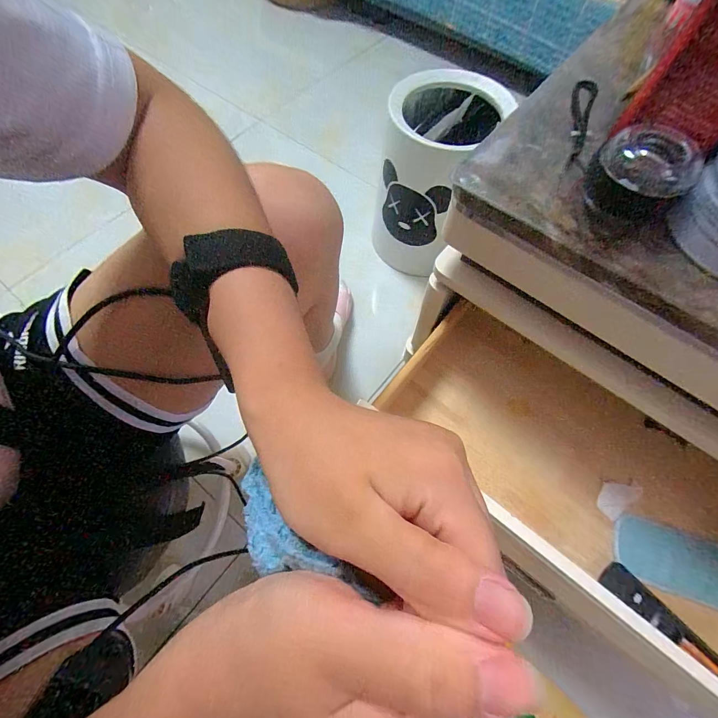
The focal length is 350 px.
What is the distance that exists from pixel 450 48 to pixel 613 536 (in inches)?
55.64

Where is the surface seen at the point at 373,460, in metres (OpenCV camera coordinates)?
(0.005, 0.036, 0.123)

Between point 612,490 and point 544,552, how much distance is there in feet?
0.683

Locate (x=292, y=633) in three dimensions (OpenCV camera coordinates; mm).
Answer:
(-20, 84, 107)

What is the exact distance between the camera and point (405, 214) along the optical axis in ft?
2.258

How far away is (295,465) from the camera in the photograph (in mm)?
129

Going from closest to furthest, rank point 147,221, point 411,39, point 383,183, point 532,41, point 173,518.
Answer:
point 147,221 < point 173,518 < point 383,183 < point 532,41 < point 411,39

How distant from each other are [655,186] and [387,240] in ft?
1.791

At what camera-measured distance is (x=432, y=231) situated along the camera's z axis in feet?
2.289

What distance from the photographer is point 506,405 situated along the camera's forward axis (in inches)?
20.43

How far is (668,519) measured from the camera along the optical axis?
46.2 cm

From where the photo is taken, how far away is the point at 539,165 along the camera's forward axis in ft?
1.051

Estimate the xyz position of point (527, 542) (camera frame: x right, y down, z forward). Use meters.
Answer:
(0.167, 0.181, 0.343)

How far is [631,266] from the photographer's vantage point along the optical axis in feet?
0.909

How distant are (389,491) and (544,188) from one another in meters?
0.316

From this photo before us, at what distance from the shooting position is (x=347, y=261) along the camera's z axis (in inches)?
32.68

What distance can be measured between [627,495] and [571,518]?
8.5cm

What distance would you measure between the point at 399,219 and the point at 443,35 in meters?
0.878

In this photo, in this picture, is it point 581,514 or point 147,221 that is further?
point 581,514

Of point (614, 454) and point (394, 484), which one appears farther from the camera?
point (614, 454)

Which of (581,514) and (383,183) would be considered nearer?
(581,514)

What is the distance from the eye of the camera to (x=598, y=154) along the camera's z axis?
0.916 ft

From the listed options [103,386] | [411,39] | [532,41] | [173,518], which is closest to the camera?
[103,386]
